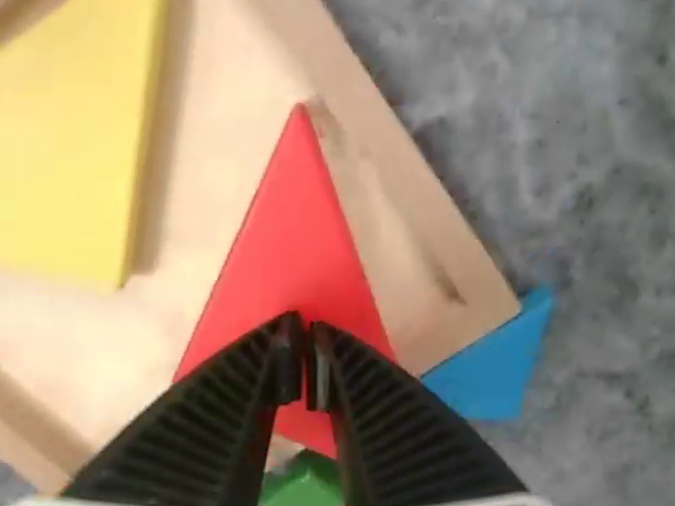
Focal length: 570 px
Query: How much distance separates the camera from the point at (311, 315)?
Result: 12.8 cm
Query: Camera-to-point at (123, 204) range?
Result: 11.5 cm
Query: The point at (616, 34) from the red triangle seen at (294, 279), distance?
Result: 8.2 cm
Query: If I drew a straight line from the point at (311, 315) to the point at (113, 15), how long would it be?
Result: 7.1 cm
Query: How much depth separates the point at (113, 15) from the point at (306, 493)?
Result: 4.5 cm
Query: If you stretched a string from the point at (306, 493) straight to the point at (123, 204), how long would it be?
Result: 8.5 cm
